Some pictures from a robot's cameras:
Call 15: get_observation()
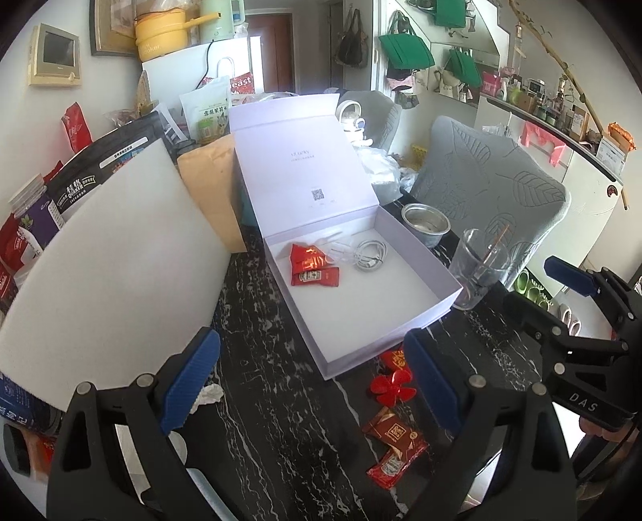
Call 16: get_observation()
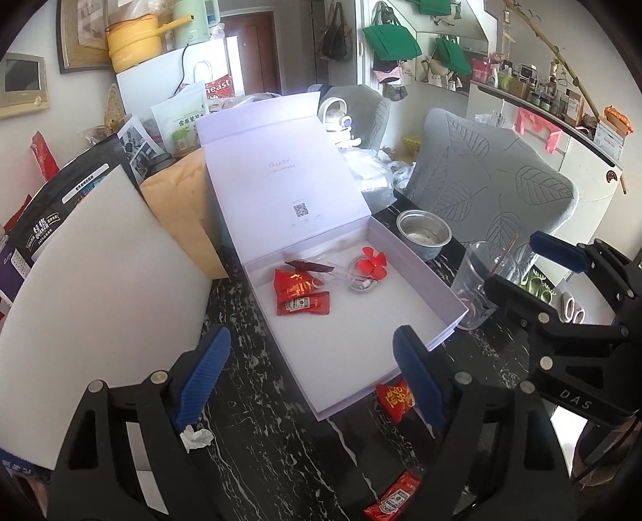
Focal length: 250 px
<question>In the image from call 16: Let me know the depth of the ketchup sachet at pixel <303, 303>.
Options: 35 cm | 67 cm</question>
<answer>35 cm</answer>
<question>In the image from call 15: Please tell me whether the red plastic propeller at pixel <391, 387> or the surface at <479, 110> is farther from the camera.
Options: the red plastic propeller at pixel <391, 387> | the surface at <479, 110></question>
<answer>the surface at <479, 110></answer>
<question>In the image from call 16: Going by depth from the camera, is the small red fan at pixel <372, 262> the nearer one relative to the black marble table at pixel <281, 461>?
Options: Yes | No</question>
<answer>No</answer>
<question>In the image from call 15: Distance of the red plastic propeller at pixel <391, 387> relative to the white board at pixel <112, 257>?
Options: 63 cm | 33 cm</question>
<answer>33 cm</answer>
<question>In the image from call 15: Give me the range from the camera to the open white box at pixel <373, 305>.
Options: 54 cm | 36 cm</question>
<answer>36 cm</answer>
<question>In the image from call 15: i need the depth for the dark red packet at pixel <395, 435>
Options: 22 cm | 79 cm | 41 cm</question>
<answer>22 cm</answer>
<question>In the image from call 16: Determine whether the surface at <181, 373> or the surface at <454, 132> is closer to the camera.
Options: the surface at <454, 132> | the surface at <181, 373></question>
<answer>the surface at <181, 373></answer>
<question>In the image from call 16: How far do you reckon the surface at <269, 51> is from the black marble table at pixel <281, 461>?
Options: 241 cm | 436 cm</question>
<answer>436 cm</answer>
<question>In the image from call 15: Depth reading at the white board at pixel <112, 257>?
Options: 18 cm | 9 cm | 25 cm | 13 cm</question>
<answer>18 cm</answer>
